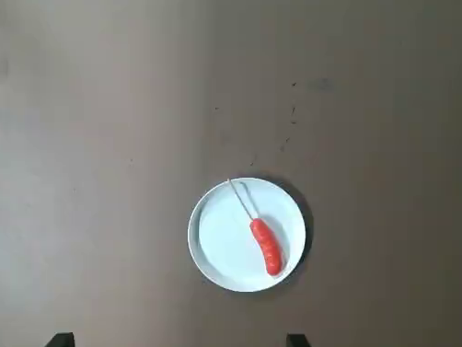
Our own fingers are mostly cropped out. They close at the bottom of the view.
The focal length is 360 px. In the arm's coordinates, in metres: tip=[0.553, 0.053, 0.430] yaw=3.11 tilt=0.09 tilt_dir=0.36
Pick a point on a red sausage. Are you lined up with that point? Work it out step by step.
Red sausage: at (261, 231)
Where the gripper would land: (219, 207)
Offset right in the picture ≈ 0.064 m
Offset up in the picture ≈ -0.034 m
Picture right, in the arm's axes = (cos(yaw), sin(yaw)) = (cos(3.11), sin(3.11)) = (-1.000, 0.032)
Picture up, in the arm's axes = (-sin(yaw), cos(yaw)) = (-0.032, -1.000)
Move = offset right · picture right + offset up · picture up = 0.064 · (-1.000, 0.032) + (-0.034) · (-0.032, -1.000) = (-0.063, 0.036) m
Goal = tip + move = (0.553, 0.053) + (-0.063, 0.036) = (0.490, 0.089) m
Distance to move = √((-0.063)² + 0.036²) = 0.073 m
Lined up (within 0.02 m)? 0.073 ≥ 0.02, so no
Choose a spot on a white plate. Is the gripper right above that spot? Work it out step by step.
White plate: at (225, 249)
Where the gripper would land: (219, 207)
Offset right in the picture ≈ 0.008 m
Offset up in the picture ≈ -0.070 m
Picture right, in the arm's axes = (cos(yaw), sin(yaw)) = (cos(3.11), sin(3.11)) = (-1.000, 0.032)
Picture up, in the arm's axes = (-sin(yaw), cos(yaw)) = (-0.032, -1.000)
Move = offset right · picture right + offset up · picture up = 0.008 · (-1.000, 0.032) + (-0.070) · (-0.032, -1.000) = (-0.006, 0.070) m
Goal = tip + move = (0.553, 0.053) + (-0.006, 0.070) = (0.547, 0.123) m
Distance to move = √((-0.006)² + 0.070²) = 0.070 m
Lined up (within 0.02 m)? 0.070 ≥ 0.02, so no
